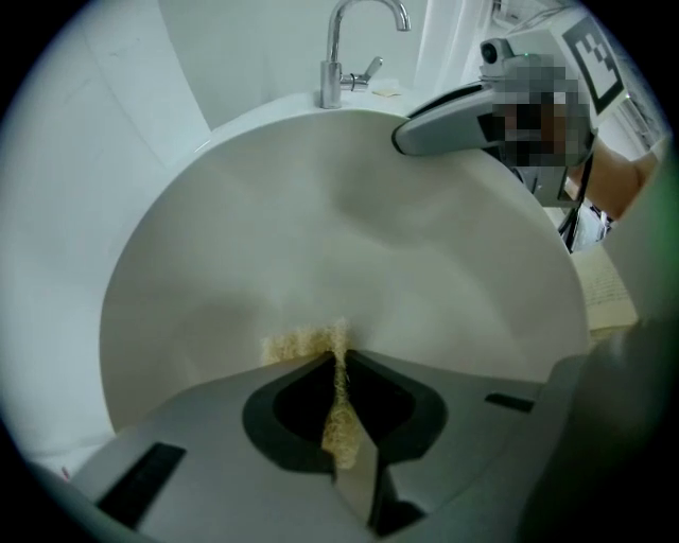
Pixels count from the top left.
[request] Which has more distance from the camera: the spot at pixel (x=309, y=174) or the pan at (x=349, y=223)?
a. the pan at (x=349, y=223)
b. the spot at pixel (x=309, y=174)
[reply] a.
[request] please estimate depth for the spot at pixel (x=255, y=245)
a. 7.9 centimeters
b. 13.1 centimeters
c. 21.6 centimeters
d. 4.8 centimeters
[reply] b.
[request] Range to the spot at pixel (x=359, y=235)?
a. 26.1 centimeters
b. 15.0 centimeters
[reply] b.
[request] What depth does the camera see the spot at pixel (x=404, y=203) at?
a. 13.6 centimeters
b. 29.4 centimeters
[reply] a.
